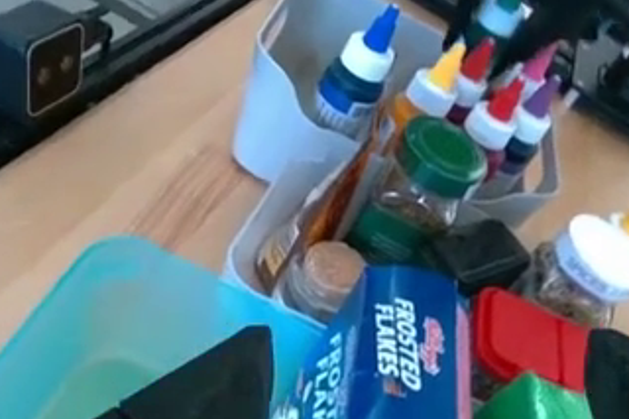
- If you swept your eyes up from the bottom edge of the picture, which of the yellow-tipped bottle near (x=425, y=101) or the green-lidded jar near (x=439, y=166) would you come to first? Answer in JSON.
- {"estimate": "the green-lidded jar"}
- Pulling a blind down over this picture from the top, which disappears first: the green-lidded jar or the yellow-tipped bottle near (x=425, y=101)? Answer in JSON.
- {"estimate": "the yellow-tipped bottle"}
